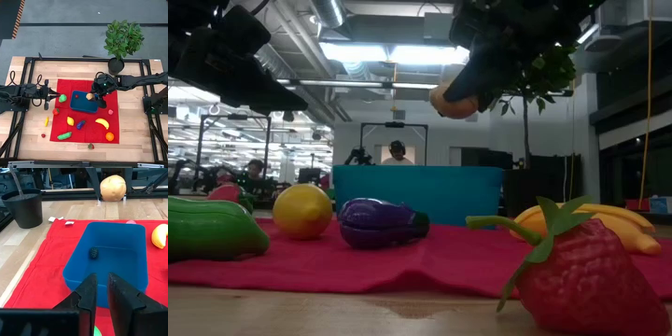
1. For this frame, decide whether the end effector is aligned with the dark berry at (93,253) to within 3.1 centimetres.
No
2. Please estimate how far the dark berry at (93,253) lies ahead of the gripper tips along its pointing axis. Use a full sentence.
Along the tool axis, the dark berry at (93,253) sits beyond the tool tip by 22.7 centimetres.
